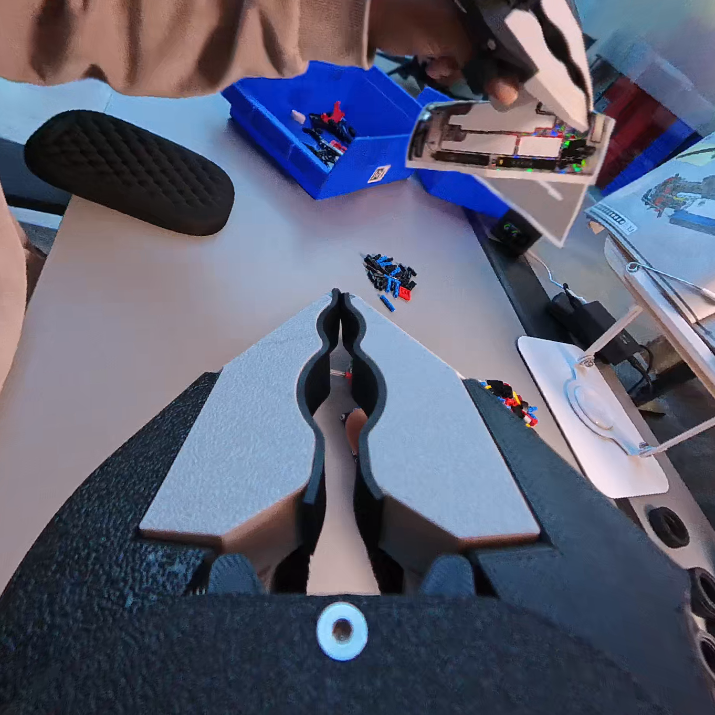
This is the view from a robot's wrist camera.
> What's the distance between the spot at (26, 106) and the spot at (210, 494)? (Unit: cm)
Best guess: 74.3cm.
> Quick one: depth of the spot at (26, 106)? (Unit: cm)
55.0cm, roughly.
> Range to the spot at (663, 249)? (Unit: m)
I'd say 0.467m.
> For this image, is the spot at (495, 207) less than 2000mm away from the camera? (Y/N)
Y.
